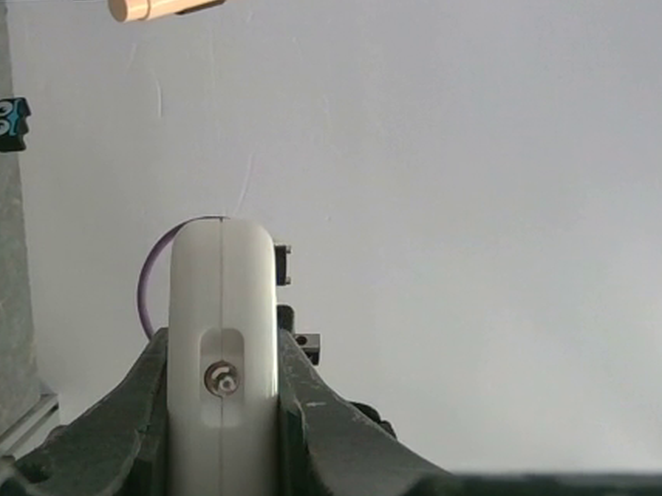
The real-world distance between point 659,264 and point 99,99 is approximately 74.6 cm.
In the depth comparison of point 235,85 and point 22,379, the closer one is point 22,379.
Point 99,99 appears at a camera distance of 80.4 cm.
